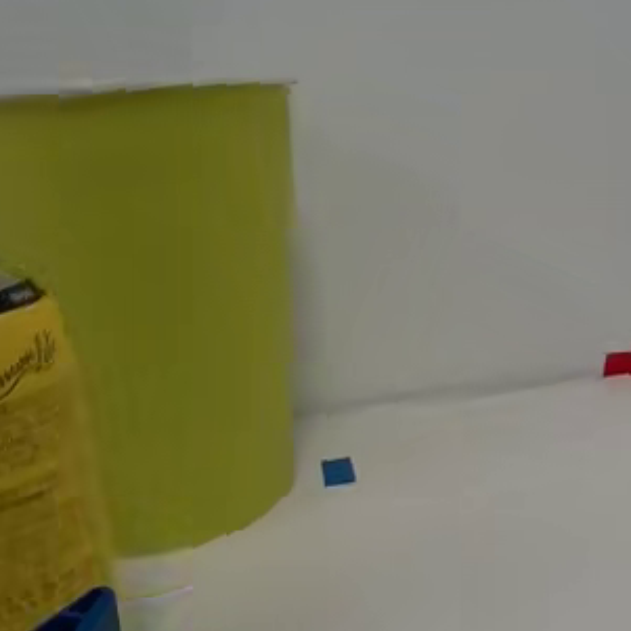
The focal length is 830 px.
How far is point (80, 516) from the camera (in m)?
0.26
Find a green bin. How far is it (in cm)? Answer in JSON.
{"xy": [156, 300], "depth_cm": 38.5}
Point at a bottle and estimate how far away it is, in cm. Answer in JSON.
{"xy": [5, 499], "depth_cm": 24.3}
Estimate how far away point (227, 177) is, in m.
0.39
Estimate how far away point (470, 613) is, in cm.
36.2
